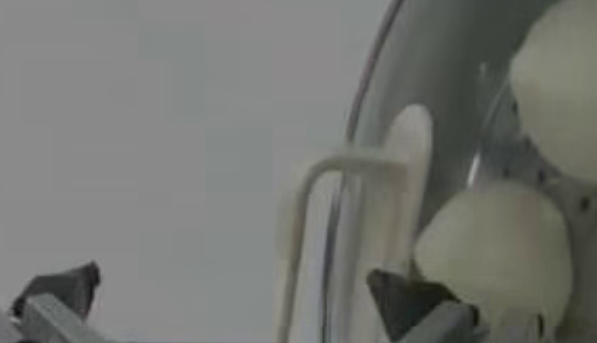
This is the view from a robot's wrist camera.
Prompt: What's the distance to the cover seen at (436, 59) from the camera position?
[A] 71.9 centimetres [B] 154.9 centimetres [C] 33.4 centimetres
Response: [C] 33.4 centimetres

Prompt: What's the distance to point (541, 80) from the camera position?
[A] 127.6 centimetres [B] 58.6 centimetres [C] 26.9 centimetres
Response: [C] 26.9 centimetres

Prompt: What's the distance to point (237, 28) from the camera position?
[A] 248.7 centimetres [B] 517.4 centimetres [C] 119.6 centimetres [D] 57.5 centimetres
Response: [D] 57.5 centimetres

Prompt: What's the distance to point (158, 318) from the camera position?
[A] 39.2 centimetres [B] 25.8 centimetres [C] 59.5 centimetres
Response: [C] 59.5 centimetres

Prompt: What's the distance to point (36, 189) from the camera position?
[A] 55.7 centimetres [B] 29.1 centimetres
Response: [A] 55.7 centimetres

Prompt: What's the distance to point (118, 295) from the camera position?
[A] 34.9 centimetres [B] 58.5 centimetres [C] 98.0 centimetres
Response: [B] 58.5 centimetres

